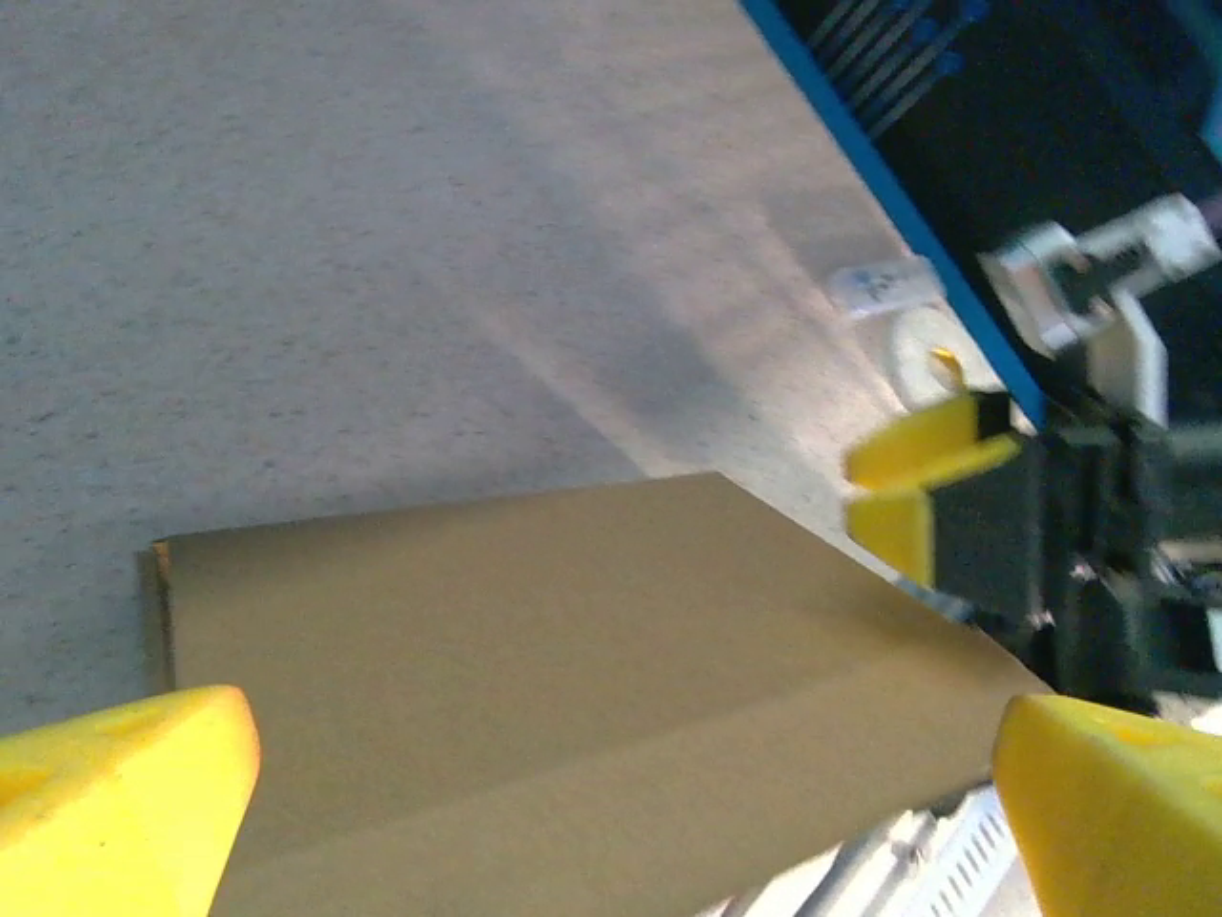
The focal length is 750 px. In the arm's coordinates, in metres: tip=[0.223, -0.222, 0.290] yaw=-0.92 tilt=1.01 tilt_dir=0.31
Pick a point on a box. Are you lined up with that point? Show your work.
Box: at (625, 698)
Spot straight below the gripper: (400, 773)
Gap right in the picture ≈ 0.067 m
Gap up in the picture ≈ 0.023 m
Picture right, in the arm's axes = (cos(yaw), sin(yaw)) = (cos(-0.92), sin(-0.92)) = (0.606, -0.796)
Picture up, in the arm's axes = (-sin(yaw), cos(yaw)) = (0.796, 0.606)
Move = gap right × picture right + gap up × picture up = 0.067 × (0.606, -0.796) + 0.023 × (0.796, 0.606) = (0.059, -0.039) m
Target = tip + move = (0.223, -0.222) + (0.059, -0.039) = (0.282, -0.261) m
Length of the move = √(0.059² + (-0.039)²) = 0.071 m
Lined up (within 0.02 m)? 0.071 ≥ 0.02, so no
